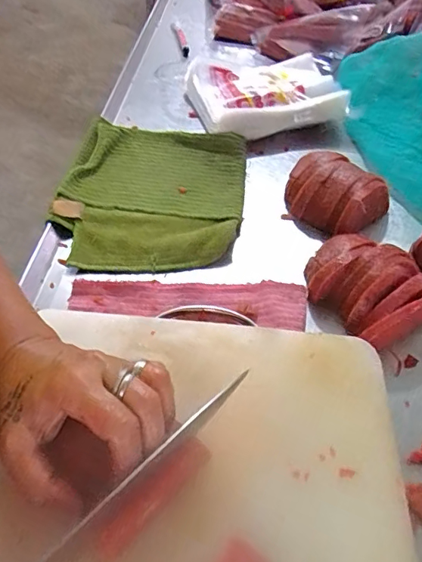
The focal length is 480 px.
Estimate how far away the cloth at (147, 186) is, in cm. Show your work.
Edge pixels: (52, 201), (244, 200)
True span: about 21.2 cm
Apparent span = sqrt((244 - 52)^2 + (201 - 200)^2) = 192 px
Distance from the camera = focal length * true span / apparent span = 480 * 21.2 / 192 = 53.0 cm
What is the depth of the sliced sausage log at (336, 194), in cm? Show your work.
Edge pixels: (284, 196), (389, 196)
True span: about 11.9 cm
Apparent span = 389 - 284 = 105 px
Distance from the camera = focal length * true span / apparent span = 480 * 11.9 / 105 = 54.4 cm
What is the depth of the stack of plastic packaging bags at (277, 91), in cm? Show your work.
Edge pixels: (188, 100), (349, 94)
True span: about 22.5 cm
Apparent span = sqrt((349 - 188)^2 + (100 - 94)^2) = 161 px
Distance from the camera = focal length * true span / apparent span = 480 * 22.5 / 161 = 67.1 cm
